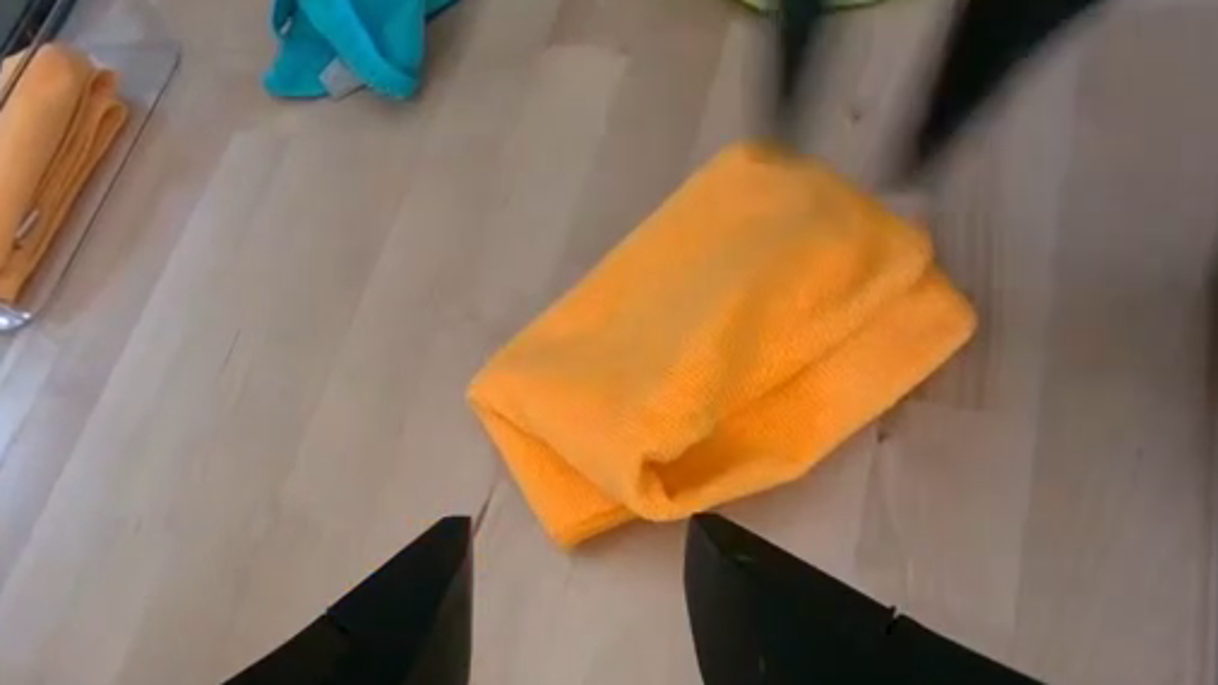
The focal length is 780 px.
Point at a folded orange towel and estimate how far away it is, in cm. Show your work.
Location: (731, 342)
Edges: (534, 509), (888, 209)
Span in pixels = √((888 − 534)² + (509 − 209)²) = 464 px
Physical span ≈ 16.7 cm
Distance = focal length × physical span / span in pixels = 780 × 16.7 / 464 = 28.1 cm
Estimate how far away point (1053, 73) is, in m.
0.305
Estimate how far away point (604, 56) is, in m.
0.392
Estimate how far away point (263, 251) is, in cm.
42.2
